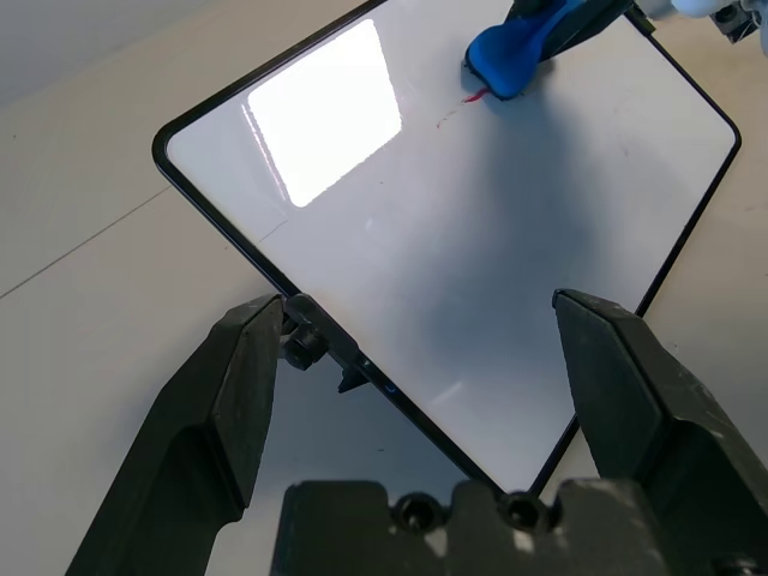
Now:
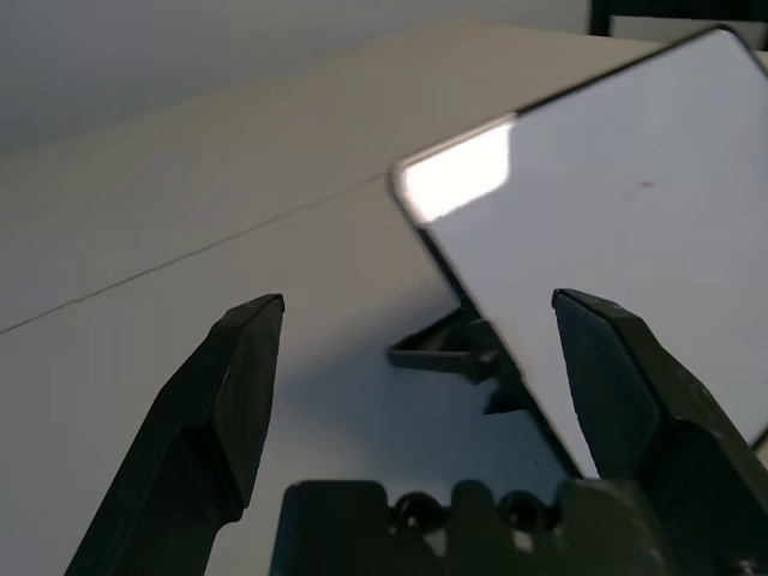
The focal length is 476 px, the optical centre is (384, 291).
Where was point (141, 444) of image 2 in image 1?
on the gripper
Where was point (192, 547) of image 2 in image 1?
on the gripper
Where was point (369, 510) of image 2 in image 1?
on the gripper
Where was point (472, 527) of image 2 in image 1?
on the gripper
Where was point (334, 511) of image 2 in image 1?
on the gripper
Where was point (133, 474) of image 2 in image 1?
on the gripper
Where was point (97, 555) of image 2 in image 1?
on the gripper
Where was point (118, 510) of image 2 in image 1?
on the gripper
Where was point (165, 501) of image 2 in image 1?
on the gripper
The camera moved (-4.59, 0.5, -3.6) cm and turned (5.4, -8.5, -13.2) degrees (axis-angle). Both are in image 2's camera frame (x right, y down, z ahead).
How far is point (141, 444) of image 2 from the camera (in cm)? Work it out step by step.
Match in image 1: it moves with the camera, so can't triangulate
Depth ≈ 7.1 cm
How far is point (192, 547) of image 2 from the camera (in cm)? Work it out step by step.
Match in image 1: it moves with the camera, so can't triangulate
Depth ≈ 7.5 cm
